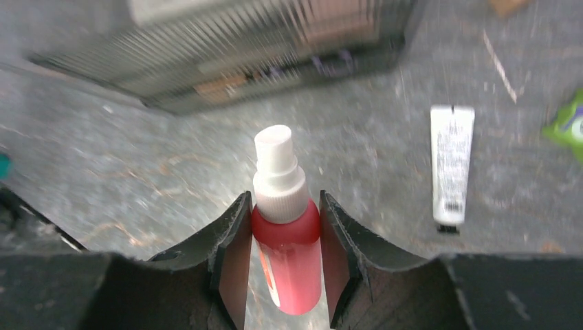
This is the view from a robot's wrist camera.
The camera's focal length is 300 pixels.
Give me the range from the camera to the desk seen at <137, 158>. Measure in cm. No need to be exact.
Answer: Roughly 35 cm.
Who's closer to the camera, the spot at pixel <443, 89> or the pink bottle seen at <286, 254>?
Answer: The pink bottle seen at <286, 254>.
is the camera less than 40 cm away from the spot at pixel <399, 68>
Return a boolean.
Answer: True
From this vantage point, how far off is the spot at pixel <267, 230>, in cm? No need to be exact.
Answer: Roughly 13 cm.
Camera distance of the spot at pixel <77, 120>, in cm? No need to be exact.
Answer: Roughly 37 cm.
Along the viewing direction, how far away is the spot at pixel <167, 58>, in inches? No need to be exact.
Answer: Roughly 8 in.
